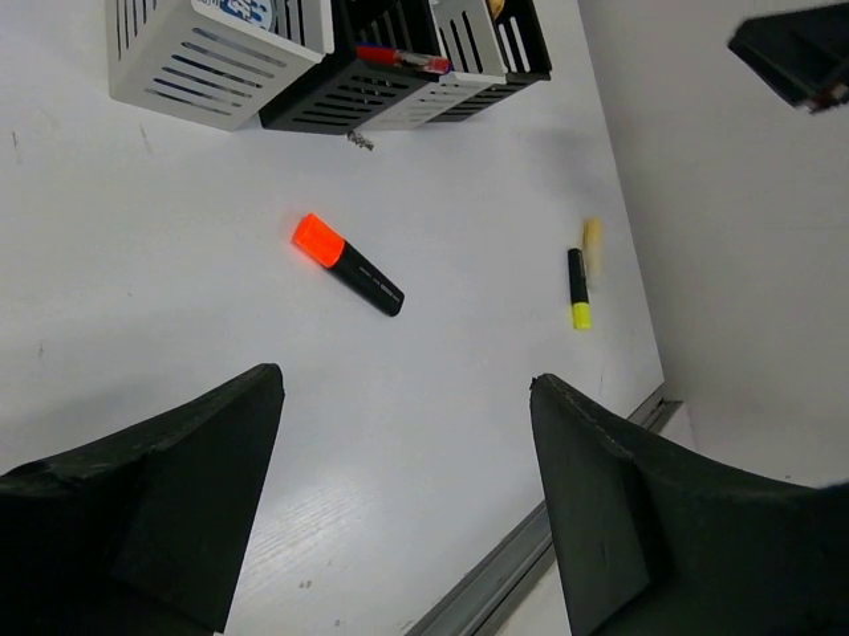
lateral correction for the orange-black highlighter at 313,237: Left
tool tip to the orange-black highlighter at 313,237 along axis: 196mm
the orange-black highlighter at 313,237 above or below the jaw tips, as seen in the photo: Above
